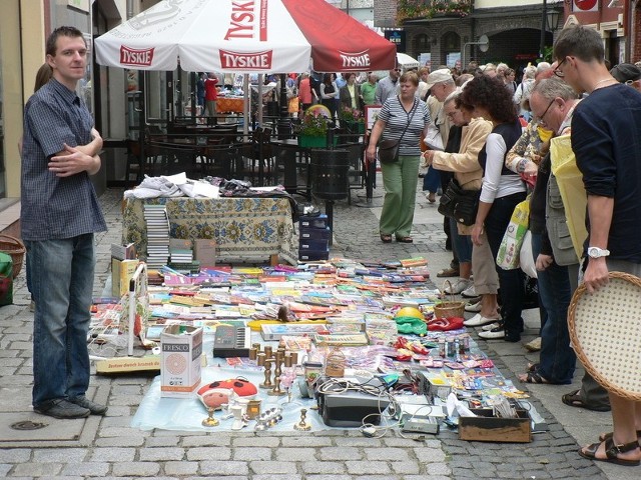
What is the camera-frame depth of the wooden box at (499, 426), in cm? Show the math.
Edge pixels: (458, 425), (531, 426)
True span across the view ≈ 38.8 cm
Apparent span = √((531 − 458)² + (426 − 425)²) = 73 px
Focal length ≈ 1050 px
Distance from the camera = focal length × true span / apparent span = 1050 × 38.8 / 73 = 558.1 cm
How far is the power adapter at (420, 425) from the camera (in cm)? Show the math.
Edge pixels: (401, 423), (439, 426)
True span across the view ≈ 20.7 cm
Apparent span = √((439 − 401)² + (426 − 423)²) = 38 px
Distance from the camera = focal length × true span / apparent span = 1050 × 20.7 / 38 = 572.0 cm
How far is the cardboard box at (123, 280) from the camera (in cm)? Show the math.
Edge pixels: (118, 259), (118, 299)
True span across the view ≈ 31.4 cm
Apparent span = 299 − 259 = 40 px
Distance from the camera = focal length × true span / apparent span = 1050 × 31.4 / 40 = 824.2 cm
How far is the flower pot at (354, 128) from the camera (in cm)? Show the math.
Edge pixels: (345, 127), (365, 128)
True span across the view ≈ 31.2 cm
Apparent span = √((365 − 345)² + (128 − 127)²) = 20 px
Distance from the camera = focal length × true span / apparent span = 1050 × 31.2 / 20 = 1638.0 cm
